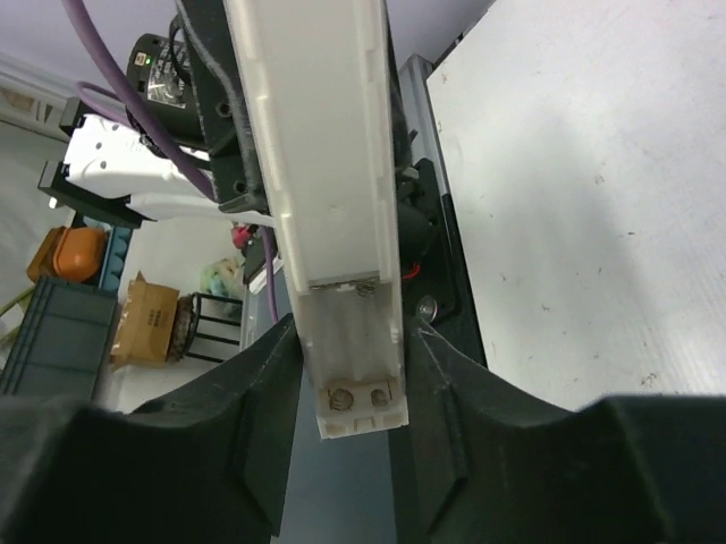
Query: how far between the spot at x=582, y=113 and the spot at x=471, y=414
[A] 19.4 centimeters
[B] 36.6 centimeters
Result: [B] 36.6 centimeters
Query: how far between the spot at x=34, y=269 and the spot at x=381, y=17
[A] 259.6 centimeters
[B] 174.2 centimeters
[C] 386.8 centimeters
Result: [A] 259.6 centimeters
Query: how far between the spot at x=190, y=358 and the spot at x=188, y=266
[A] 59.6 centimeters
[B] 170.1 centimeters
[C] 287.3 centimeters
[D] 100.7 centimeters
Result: [A] 59.6 centimeters
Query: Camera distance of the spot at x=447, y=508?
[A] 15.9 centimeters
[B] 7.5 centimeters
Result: [B] 7.5 centimeters
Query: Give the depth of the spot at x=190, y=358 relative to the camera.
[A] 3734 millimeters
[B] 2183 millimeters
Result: [B] 2183 millimeters
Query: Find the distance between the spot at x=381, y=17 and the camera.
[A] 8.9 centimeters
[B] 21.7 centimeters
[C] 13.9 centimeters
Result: [A] 8.9 centimeters
